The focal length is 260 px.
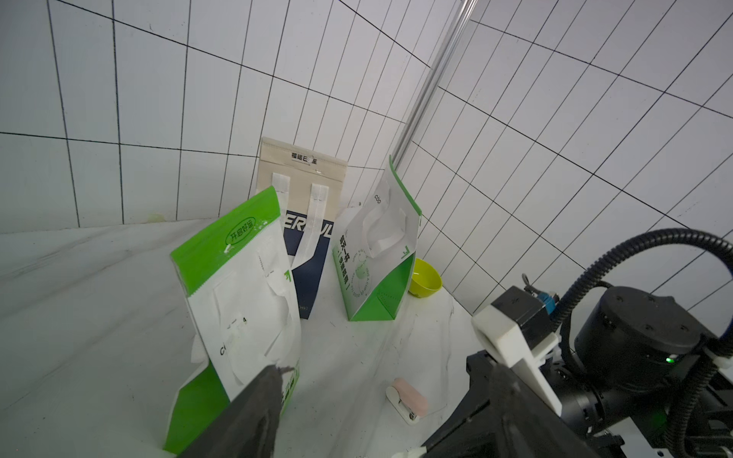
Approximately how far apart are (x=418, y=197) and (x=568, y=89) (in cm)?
45.1

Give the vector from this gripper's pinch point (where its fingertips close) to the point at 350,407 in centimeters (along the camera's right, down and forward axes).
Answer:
(-4.4, 20.1, 29.6)

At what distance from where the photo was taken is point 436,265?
85.2 cm

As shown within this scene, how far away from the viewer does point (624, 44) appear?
1.718ft

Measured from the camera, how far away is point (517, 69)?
0.648 meters

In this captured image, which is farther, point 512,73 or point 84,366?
point 512,73

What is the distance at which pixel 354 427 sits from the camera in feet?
1.224

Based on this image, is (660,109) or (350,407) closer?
(350,407)

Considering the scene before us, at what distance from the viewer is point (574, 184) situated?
0.603m

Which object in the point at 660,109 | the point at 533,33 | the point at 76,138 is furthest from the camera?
the point at 533,33

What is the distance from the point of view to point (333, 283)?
57.1 centimetres

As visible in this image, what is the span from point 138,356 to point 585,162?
0.863 m

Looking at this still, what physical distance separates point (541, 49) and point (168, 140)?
0.805 m

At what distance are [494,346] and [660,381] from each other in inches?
5.42

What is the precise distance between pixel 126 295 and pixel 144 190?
185mm

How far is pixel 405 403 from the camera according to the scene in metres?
0.409

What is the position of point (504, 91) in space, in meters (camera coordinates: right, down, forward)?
(0.326, -0.339, 0.672)

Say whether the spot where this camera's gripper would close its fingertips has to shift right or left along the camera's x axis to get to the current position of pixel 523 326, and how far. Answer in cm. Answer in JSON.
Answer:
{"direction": "right", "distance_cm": 9.8}

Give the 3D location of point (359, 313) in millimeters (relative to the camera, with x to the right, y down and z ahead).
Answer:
(-39, 155, 511)

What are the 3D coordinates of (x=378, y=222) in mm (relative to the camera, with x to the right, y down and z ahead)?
(0, -15, 527)

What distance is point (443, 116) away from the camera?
782 millimetres

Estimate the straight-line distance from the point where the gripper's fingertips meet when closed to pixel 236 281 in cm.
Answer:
16.0

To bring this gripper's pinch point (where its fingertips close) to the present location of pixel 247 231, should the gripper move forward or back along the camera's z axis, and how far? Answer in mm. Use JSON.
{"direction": "forward", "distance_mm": 119}

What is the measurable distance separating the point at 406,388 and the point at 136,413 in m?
0.346

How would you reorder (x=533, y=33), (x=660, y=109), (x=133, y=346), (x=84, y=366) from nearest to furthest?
(x=84, y=366) < (x=133, y=346) < (x=660, y=109) < (x=533, y=33)

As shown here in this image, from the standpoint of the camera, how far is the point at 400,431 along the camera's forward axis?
1.307 ft

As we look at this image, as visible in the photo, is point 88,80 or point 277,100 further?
point 277,100
